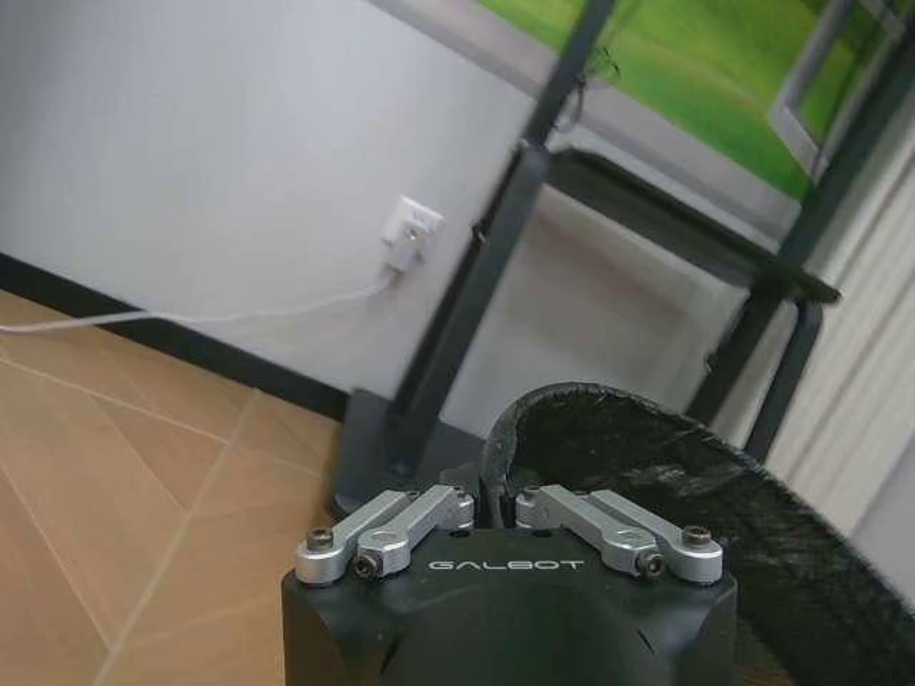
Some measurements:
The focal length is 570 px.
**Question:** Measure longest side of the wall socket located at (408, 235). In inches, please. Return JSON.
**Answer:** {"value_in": 4.9}

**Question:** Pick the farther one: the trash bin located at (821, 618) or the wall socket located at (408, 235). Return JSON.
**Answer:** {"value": "wall socket"}

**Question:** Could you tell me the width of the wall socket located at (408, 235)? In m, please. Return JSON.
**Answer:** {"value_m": 0.087}

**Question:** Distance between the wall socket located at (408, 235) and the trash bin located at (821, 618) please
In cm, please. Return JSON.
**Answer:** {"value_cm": 84.0}

